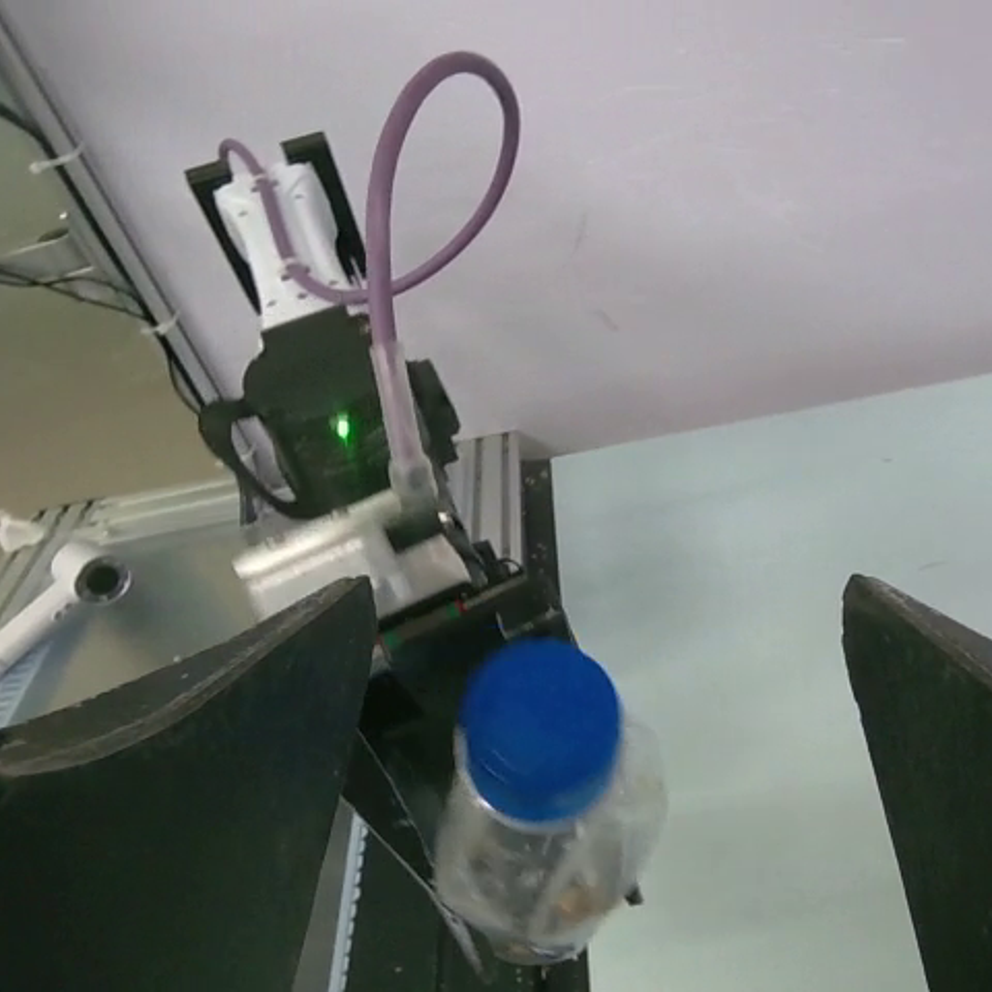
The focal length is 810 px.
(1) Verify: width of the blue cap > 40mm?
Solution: No
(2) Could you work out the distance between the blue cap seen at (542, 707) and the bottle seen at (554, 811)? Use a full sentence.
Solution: Measured point to point, the blue cap seen at (542, 707) and the bottle seen at (554, 811) are 19mm apart.
